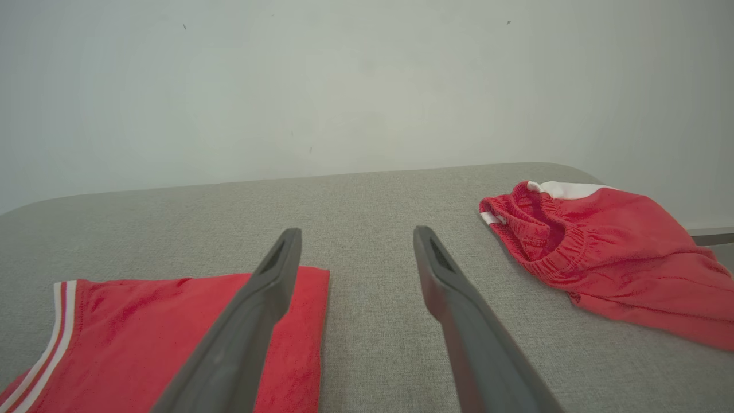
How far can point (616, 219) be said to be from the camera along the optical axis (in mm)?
250

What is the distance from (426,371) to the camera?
7.06 inches

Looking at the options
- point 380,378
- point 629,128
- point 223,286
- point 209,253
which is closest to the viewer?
point 380,378

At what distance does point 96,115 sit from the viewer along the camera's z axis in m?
0.553

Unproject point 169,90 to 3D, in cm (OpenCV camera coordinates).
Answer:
(-37.9, -26.2, 52.9)

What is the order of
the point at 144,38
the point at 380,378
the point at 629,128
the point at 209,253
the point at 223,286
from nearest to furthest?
the point at 380,378, the point at 223,286, the point at 209,253, the point at 144,38, the point at 629,128

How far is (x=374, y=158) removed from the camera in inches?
23.41

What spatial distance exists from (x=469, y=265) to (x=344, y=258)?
0.113 metres

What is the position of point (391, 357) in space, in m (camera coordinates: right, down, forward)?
(0.016, 0.087, 0.189)

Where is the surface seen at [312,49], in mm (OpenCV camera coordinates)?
(-97, -312, 490)

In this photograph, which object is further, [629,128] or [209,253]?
[629,128]

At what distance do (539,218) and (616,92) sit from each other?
1.523 ft

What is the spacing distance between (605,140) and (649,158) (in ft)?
0.404

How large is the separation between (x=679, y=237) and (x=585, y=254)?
0.354ft

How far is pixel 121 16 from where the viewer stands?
46.4 centimetres

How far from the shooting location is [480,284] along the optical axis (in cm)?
23.1

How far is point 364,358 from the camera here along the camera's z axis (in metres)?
0.189

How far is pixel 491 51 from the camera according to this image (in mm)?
485

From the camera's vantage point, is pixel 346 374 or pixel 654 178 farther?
pixel 654 178

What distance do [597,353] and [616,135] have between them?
1.903 ft

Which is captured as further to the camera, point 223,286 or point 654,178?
point 654,178

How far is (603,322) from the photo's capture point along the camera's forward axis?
197mm

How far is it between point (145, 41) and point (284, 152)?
0.302 metres
